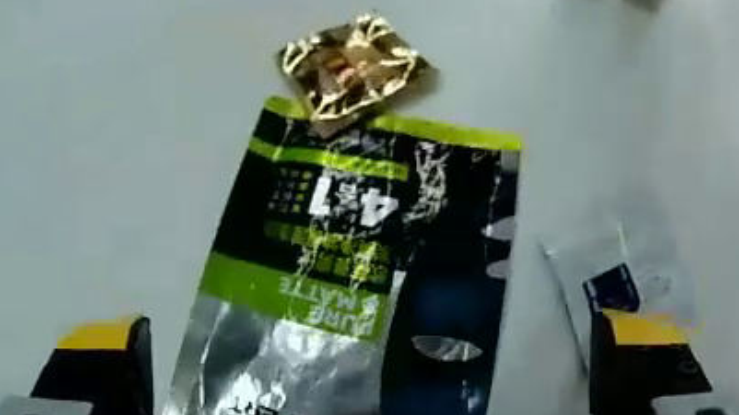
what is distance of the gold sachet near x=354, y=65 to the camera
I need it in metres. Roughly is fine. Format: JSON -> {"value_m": 0.19}
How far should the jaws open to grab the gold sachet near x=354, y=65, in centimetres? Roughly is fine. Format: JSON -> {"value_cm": 6}
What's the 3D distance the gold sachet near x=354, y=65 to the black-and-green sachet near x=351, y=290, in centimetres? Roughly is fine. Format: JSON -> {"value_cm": 11}
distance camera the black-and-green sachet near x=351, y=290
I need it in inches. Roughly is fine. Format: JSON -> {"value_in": 5}
